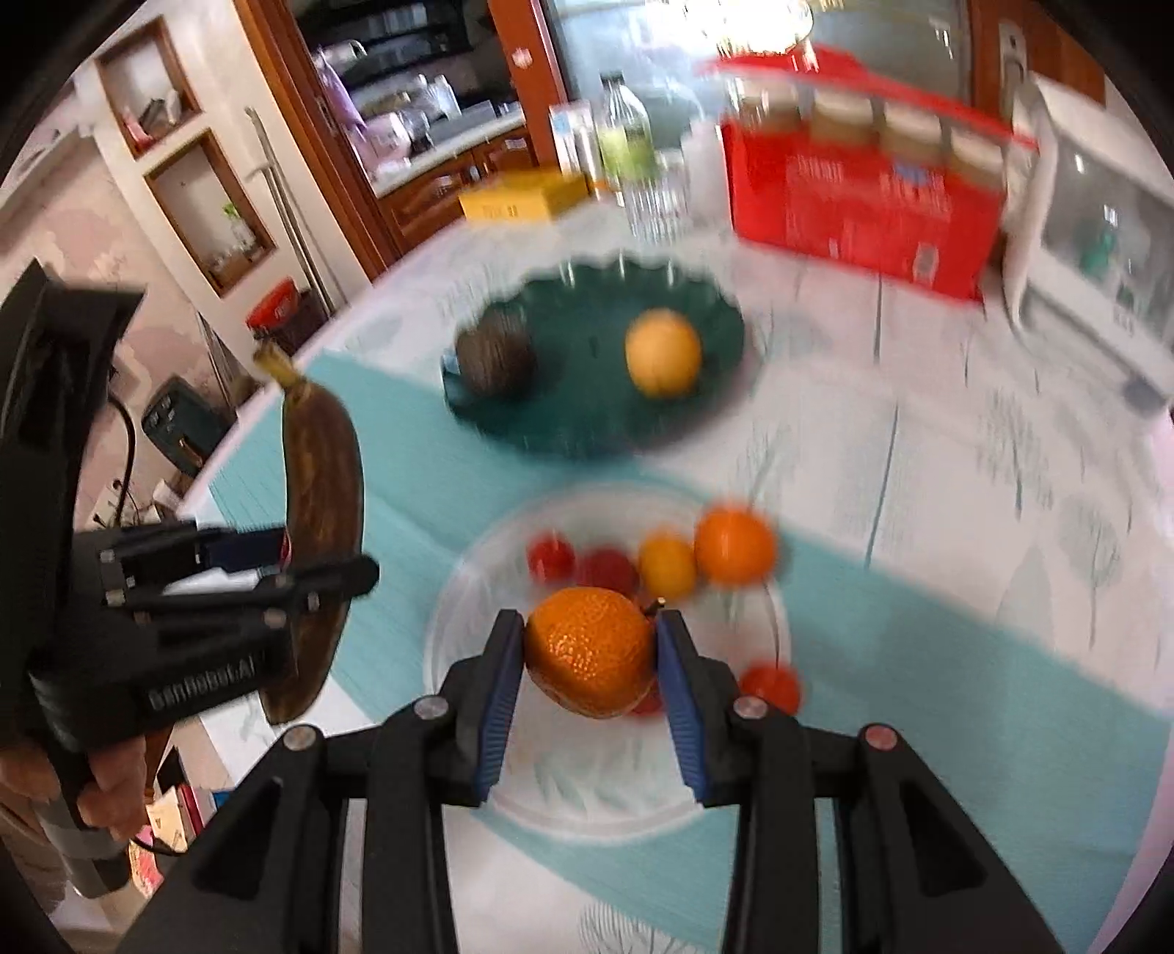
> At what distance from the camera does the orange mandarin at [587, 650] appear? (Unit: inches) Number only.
4
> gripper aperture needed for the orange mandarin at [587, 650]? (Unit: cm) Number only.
3
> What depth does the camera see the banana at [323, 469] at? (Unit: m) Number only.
0.16
